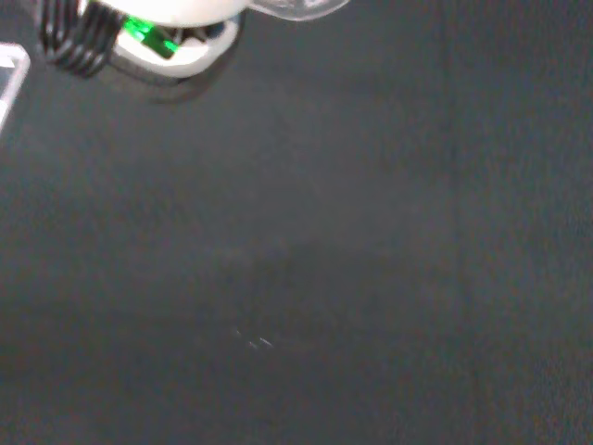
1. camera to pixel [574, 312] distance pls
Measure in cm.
28.6cm
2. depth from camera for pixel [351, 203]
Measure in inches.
12.2in
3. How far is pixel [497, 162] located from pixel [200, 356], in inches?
7.9in
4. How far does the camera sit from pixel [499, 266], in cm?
29.7cm
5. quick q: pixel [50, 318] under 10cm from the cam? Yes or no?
no
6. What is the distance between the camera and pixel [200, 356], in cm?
26.1cm
